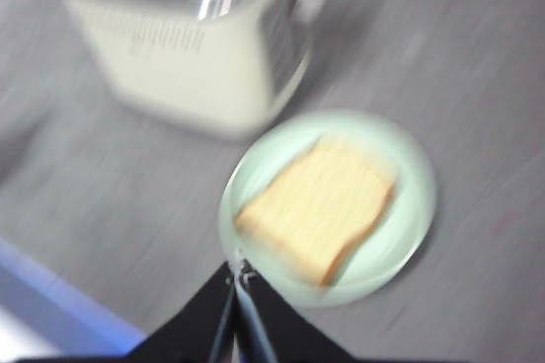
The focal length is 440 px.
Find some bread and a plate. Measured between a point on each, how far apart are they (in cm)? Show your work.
Bread: pixel (326, 200), depth ≈ 44.0 cm
Plate: pixel (385, 252), depth ≈ 41.6 cm
Difference in the image plane ≈ 6.9 cm
Depth difference = 44.0 - 41.6 = 2.4 cm
Distance = sqrt(difference in the image plane^2 + depth difference^2) = sqrt(6.9^2 + 2.4^2) = 7.3 cm
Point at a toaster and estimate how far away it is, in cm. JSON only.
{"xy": [196, 36], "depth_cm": 40.7}
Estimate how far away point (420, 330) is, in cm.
37.6
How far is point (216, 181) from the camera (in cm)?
50.3
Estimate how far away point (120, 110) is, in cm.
60.0
